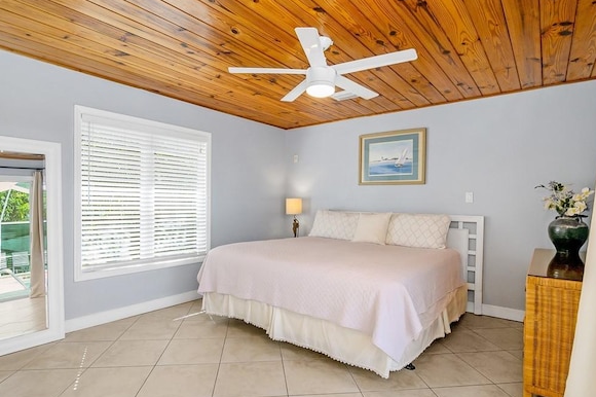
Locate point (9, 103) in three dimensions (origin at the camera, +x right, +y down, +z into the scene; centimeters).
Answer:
(-229, -75, 257)

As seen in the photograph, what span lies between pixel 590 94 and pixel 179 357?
4.25 m

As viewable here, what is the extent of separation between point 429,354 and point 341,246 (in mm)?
1278

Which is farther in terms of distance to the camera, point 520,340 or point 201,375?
point 520,340

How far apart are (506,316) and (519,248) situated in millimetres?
719

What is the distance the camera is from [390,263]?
2.55 metres

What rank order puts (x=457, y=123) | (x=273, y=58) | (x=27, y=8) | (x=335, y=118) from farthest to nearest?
(x=335, y=118) → (x=457, y=123) → (x=273, y=58) → (x=27, y=8)

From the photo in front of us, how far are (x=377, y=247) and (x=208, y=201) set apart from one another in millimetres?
2116

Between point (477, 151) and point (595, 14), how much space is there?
5.62ft

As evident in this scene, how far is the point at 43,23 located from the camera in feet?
7.02

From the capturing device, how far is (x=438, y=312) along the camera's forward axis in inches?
103

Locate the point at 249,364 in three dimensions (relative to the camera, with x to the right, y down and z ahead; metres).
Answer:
(-0.36, 1.23, 2.39)

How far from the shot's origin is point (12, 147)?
259 centimetres

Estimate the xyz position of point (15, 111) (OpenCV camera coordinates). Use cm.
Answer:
(-227, -70, 260)

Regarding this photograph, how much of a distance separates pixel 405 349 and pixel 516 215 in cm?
209

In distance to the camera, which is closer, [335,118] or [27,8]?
[27,8]

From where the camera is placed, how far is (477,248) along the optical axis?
11.4ft

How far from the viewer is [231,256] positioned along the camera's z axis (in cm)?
301

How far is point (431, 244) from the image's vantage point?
11.1ft

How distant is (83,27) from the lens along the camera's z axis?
7.13 ft

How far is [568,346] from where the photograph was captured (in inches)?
70.7

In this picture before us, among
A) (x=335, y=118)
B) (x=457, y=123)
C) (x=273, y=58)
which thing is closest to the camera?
(x=273, y=58)

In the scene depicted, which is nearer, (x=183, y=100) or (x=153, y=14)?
(x=153, y=14)
